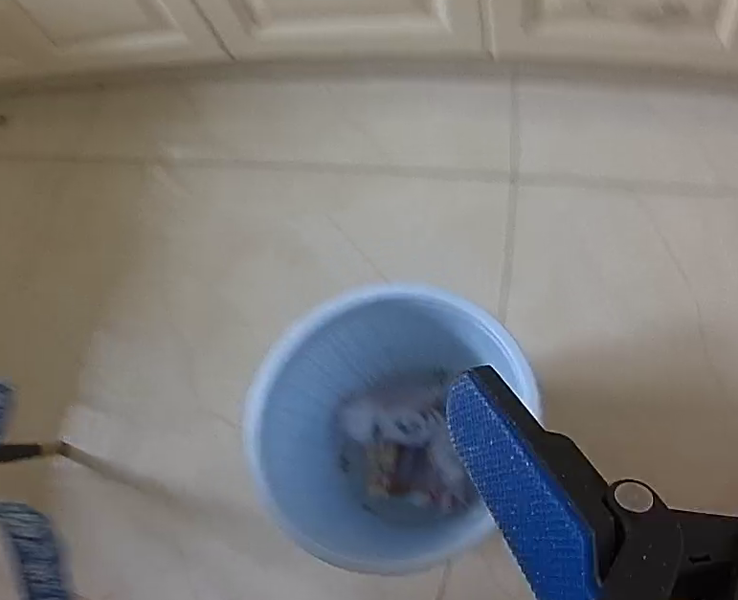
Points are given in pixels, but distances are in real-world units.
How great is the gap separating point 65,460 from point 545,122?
0.846m

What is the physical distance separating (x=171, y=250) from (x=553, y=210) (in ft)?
1.818

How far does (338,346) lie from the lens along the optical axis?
0.569m

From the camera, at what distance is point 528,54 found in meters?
0.740

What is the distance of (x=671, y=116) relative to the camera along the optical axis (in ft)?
2.515

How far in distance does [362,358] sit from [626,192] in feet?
1.418

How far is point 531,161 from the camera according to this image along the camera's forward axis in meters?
0.790

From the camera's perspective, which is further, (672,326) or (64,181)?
(64,181)

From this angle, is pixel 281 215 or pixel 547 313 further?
pixel 281 215

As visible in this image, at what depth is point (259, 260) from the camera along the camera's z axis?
81.8 centimetres

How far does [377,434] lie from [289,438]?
0.488 ft

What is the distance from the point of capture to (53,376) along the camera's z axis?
814mm

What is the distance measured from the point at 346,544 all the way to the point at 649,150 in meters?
0.641

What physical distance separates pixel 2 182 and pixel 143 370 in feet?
1.723

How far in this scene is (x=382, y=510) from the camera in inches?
25.35

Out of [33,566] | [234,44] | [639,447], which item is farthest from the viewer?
[234,44]

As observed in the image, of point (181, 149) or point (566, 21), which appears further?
point (181, 149)

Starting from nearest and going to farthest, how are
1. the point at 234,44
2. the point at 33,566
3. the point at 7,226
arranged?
the point at 33,566
the point at 234,44
the point at 7,226

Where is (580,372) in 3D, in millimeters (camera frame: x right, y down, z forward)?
(266, 95, 701)

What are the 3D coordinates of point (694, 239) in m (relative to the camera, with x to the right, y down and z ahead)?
(0.451, -0.058, 0.717)

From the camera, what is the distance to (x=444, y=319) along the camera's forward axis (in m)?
0.533

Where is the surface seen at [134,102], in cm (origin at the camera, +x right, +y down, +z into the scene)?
(-41.1, -35.1, 95.2)

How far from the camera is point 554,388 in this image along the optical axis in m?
0.702
